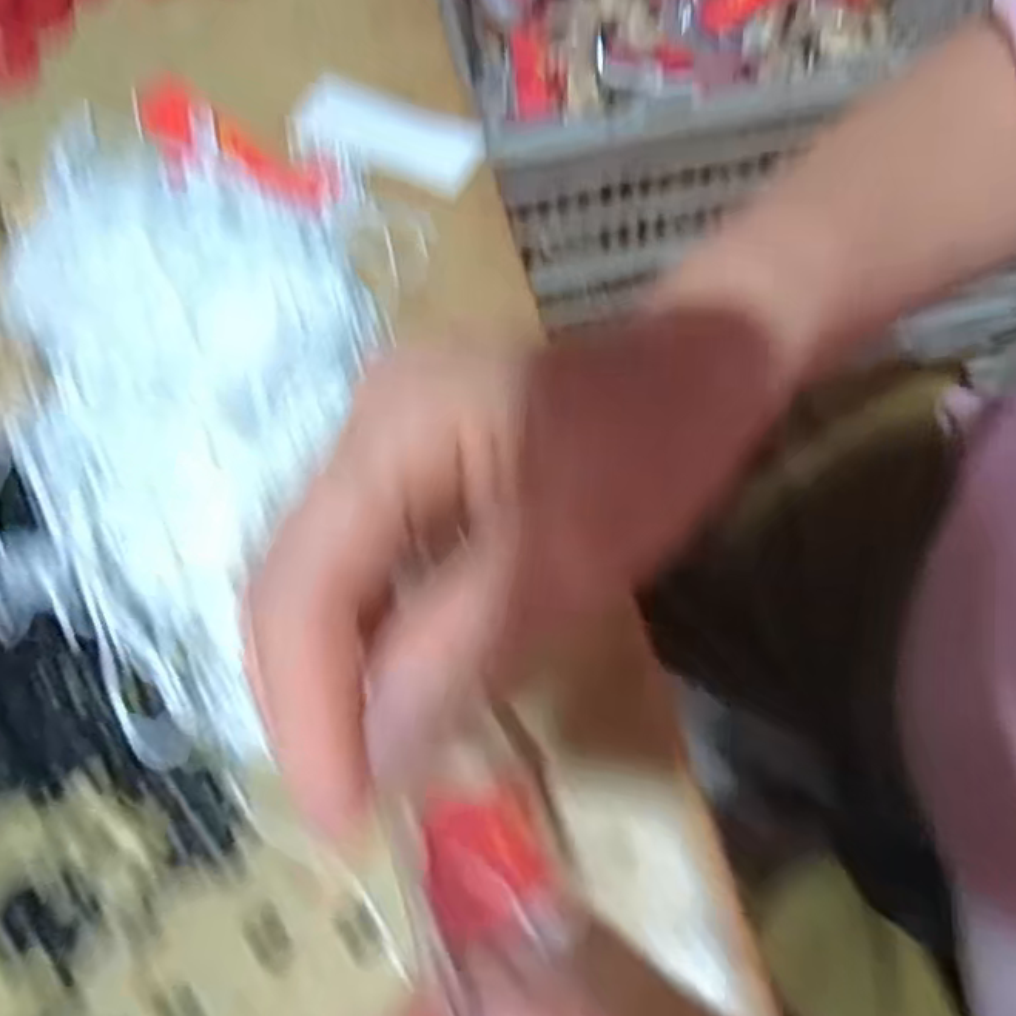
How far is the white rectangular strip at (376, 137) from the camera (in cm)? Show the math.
Endpoints: (296, 109), (479, 168)
Real span ≈ 8.6 cm
Span in pixels = √((479 - 296)² + (168 - 109)²) = 192 px
Focal length ≈ 900 px
Distance = focal length · real span / span in pixels = 900 · 8.6 / 192 = 40.3 cm
